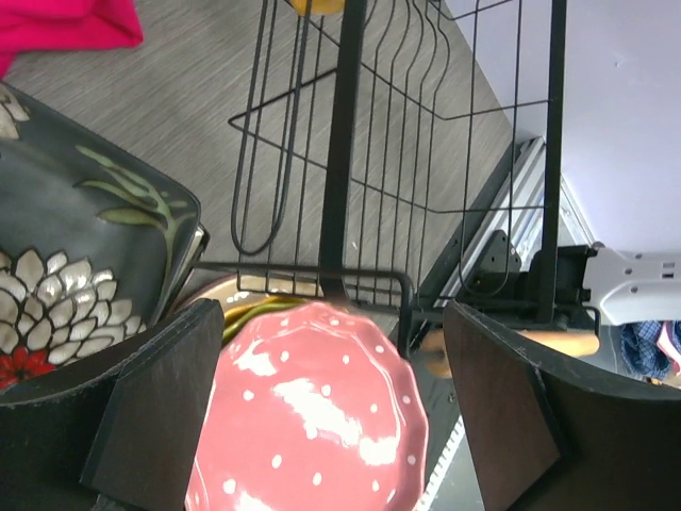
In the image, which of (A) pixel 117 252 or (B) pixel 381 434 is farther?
(B) pixel 381 434

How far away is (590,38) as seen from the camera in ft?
1.771

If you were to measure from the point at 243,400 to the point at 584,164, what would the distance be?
2.112 ft

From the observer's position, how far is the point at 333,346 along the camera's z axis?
1.070 feet

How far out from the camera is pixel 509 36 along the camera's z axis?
22.98 inches

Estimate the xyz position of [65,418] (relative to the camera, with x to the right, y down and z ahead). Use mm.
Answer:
(-42, 24, 62)

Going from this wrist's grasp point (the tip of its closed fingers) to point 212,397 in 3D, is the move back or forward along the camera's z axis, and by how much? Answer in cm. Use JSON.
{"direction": "forward", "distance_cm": 11.3}

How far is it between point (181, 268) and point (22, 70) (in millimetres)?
164

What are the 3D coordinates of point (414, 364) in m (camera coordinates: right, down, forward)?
(0.079, 0.116, 0.455)

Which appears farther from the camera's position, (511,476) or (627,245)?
(627,245)

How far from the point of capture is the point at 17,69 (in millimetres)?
268

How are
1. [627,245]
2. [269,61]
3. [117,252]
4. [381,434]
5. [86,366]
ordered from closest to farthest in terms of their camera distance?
1. [86,366]
2. [117,252]
3. [381,434]
4. [269,61]
5. [627,245]

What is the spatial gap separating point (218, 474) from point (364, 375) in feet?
0.425

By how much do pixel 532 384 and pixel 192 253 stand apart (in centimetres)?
25.1

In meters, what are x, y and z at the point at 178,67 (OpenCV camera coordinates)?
(-0.131, -0.152, 0.331)

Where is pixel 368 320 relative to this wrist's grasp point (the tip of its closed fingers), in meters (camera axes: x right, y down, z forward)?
(0.025, 0.031, 0.179)

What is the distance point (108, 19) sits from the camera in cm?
28.6

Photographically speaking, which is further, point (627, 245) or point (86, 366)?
point (627, 245)

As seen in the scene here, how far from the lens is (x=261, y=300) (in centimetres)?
31.2

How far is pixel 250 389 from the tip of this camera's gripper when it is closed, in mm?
162

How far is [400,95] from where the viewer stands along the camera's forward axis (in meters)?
0.479

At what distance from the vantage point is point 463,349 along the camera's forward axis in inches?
4.97

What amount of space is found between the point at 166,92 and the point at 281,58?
0.118 metres

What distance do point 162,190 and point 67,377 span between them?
8.48 inches

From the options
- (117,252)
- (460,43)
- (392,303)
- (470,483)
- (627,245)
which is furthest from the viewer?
(627,245)

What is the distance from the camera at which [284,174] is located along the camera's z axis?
1.196 feet

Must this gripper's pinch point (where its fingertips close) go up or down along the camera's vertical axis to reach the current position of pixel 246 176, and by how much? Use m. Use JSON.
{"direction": "up", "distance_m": 0.088}
